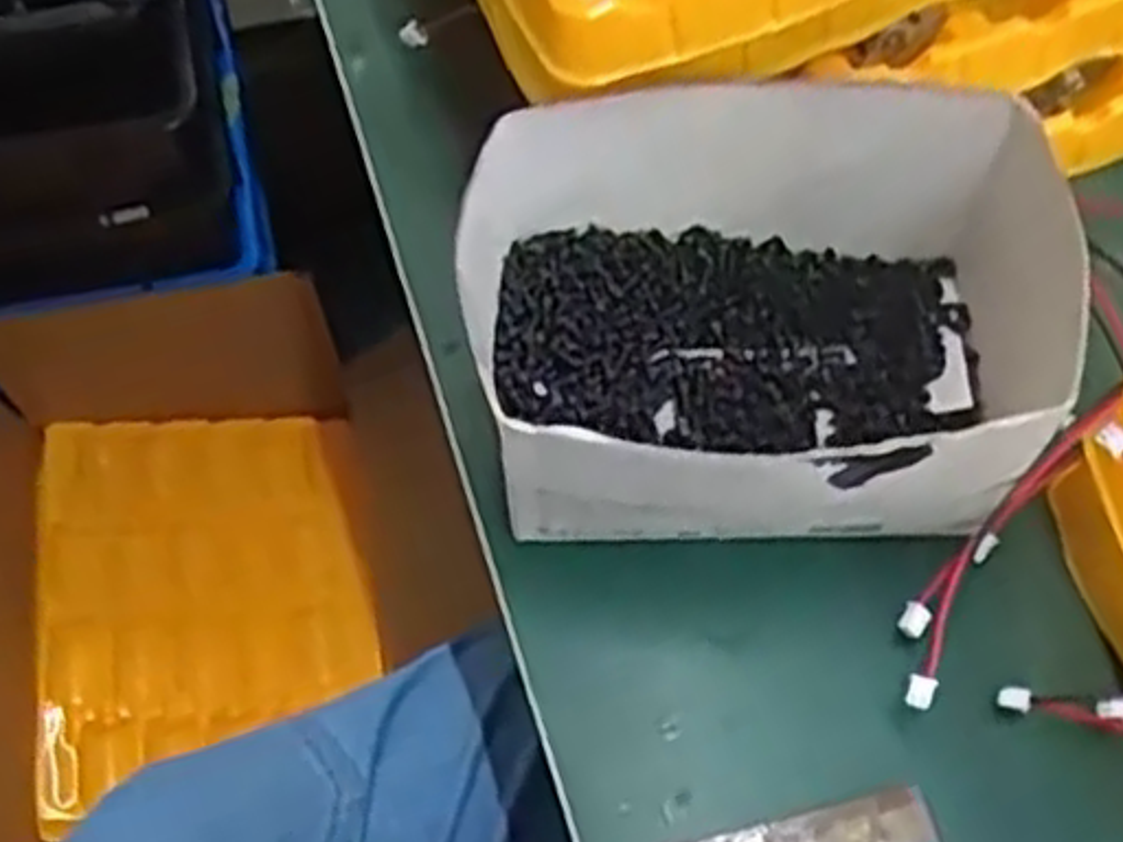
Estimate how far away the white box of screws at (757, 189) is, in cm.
36.6
